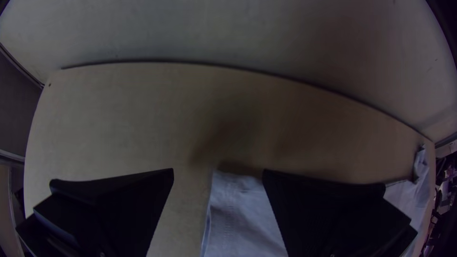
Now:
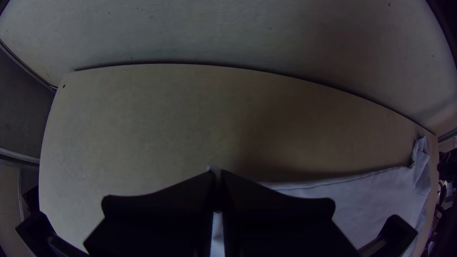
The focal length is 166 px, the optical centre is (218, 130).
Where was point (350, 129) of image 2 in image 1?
[347, 135]
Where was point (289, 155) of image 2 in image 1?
[281, 163]
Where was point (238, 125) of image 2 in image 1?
[226, 130]
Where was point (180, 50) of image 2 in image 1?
[167, 48]
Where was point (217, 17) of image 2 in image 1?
[206, 12]
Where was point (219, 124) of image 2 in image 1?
[204, 128]
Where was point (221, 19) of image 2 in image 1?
[210, 14]
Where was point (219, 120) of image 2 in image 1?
[205, 123]
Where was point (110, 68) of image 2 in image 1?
[96, 67]
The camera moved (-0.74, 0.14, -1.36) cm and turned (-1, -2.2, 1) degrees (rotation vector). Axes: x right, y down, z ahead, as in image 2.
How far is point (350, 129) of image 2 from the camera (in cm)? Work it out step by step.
In image 1: (347, 135)
Lens distortion: too large to triangulate
Depth by eye: about 16.6 cm
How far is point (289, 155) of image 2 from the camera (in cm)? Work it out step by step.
In image 1: (281, 163)
Lens distortion: too large to triangulate
Depth by eye: about 15.5 cm
